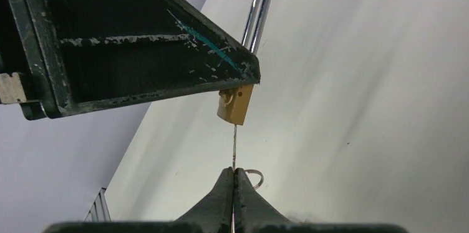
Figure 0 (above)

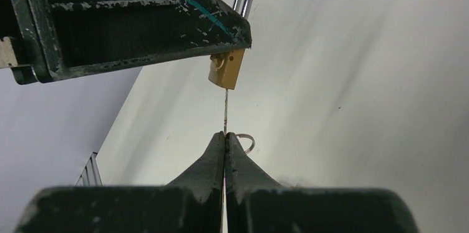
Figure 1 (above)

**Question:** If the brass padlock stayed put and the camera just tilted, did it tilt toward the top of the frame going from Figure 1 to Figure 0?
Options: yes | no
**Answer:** yes

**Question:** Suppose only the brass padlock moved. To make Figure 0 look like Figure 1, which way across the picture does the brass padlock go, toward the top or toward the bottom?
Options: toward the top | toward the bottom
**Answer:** toward the top

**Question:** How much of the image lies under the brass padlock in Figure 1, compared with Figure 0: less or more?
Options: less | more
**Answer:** more

